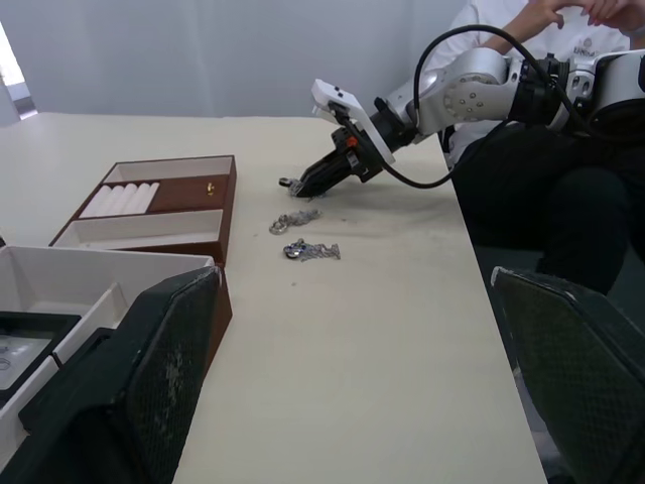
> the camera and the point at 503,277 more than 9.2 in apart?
no
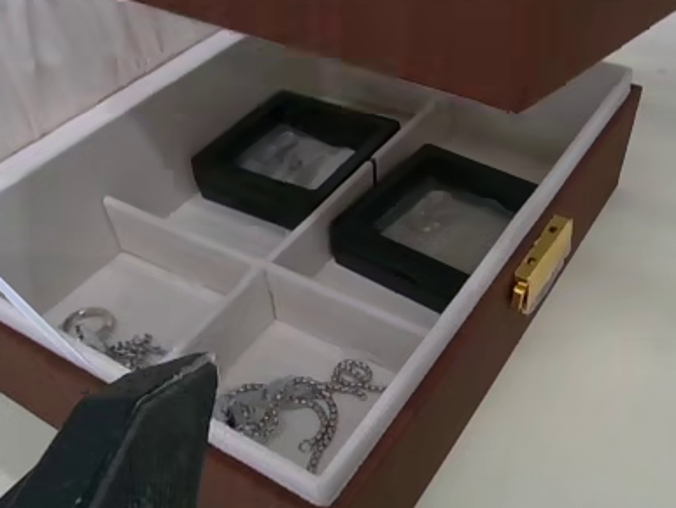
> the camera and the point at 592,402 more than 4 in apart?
yes
